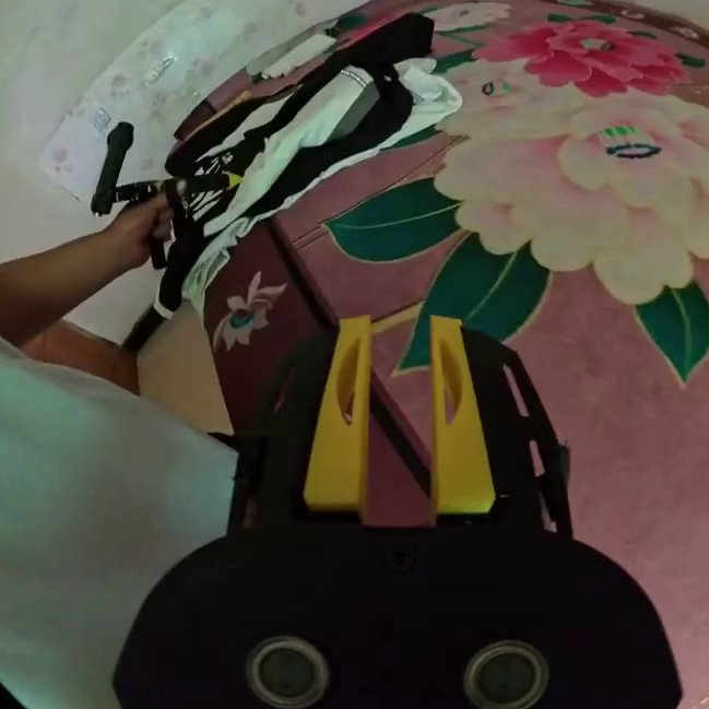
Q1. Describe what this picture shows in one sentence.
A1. A black gripper with yellow jaws is held over a pink surface with large flower designs, while a person's hand holds another black device near a pile of black and white clothes by the wall.

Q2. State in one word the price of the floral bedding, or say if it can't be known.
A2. Unknown

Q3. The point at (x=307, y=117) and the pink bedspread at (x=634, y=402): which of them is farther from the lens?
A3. It would be the point at (x=307, y=117).

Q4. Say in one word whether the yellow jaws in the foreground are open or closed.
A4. Open

